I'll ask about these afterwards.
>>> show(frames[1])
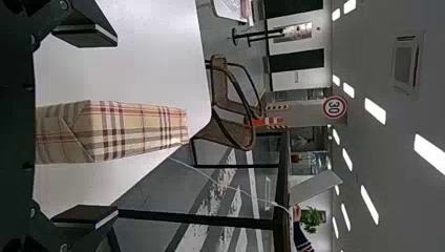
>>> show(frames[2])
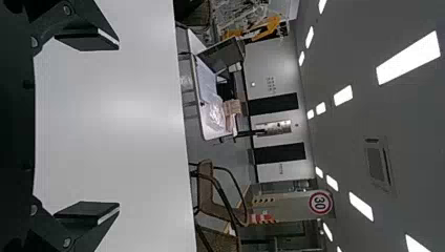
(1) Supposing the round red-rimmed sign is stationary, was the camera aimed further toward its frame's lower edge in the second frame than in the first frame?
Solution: No.
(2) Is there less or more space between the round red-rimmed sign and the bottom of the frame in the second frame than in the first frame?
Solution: Less.
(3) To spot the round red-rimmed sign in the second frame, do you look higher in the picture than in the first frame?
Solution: No.
